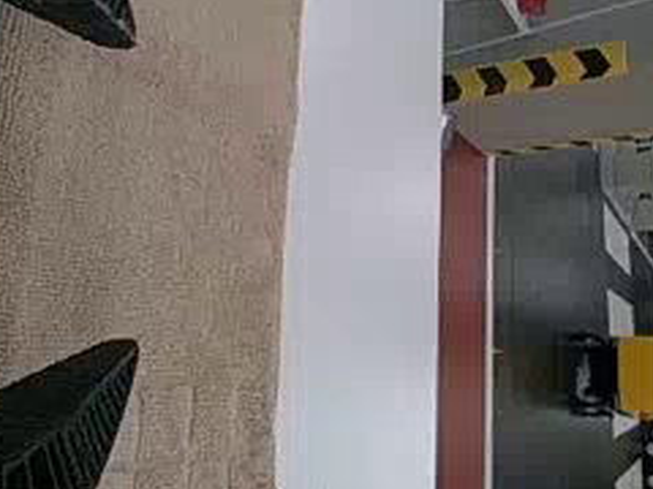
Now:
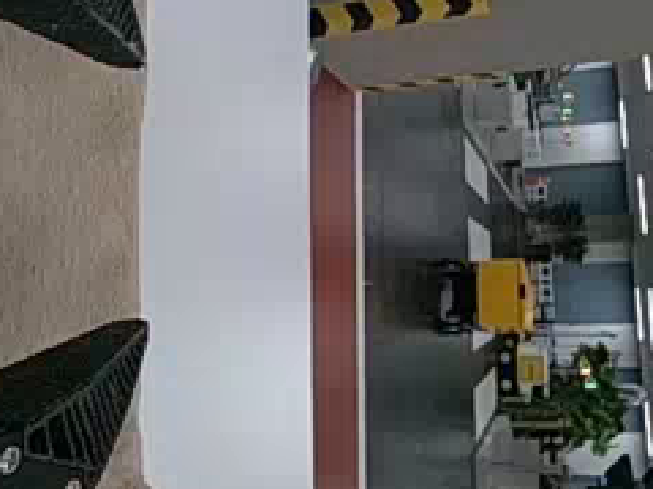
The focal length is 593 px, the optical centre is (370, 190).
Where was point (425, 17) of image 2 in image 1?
[560, 80]
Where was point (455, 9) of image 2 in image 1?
[592, 71]
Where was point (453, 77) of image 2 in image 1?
[590, 140]
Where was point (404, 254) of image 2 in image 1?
[536, 323]
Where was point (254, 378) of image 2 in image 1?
[379, 414]
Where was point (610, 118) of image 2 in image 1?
out of view
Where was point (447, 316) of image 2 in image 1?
[584, 395]
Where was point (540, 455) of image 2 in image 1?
out of view
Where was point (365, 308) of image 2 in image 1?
[495, 378]
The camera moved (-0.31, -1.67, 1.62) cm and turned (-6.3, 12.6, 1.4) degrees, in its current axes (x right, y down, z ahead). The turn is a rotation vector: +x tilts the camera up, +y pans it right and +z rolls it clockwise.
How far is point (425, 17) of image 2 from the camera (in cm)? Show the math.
In image 1: (560, 80)
Lens distortion: small
Corrected for the turn = (560, 80) rotated by (6.3, -12.6, -1.4) degrees = (423, 14)
Disparity in y = 14 − 17 = -3 px, too small to triangulate
Depth ≈ 223.0 cm
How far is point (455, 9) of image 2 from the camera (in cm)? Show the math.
In image 1: (592, 71)
Lens distortion: small
Corrected for the turn = (592, 71) rotated by (6.3, -12.6, -1.4) degrees = (453, 6)
Disparity in y = 6 − 9 = -3 px, too small to triangulate
Depth ≈ 218.7 cm
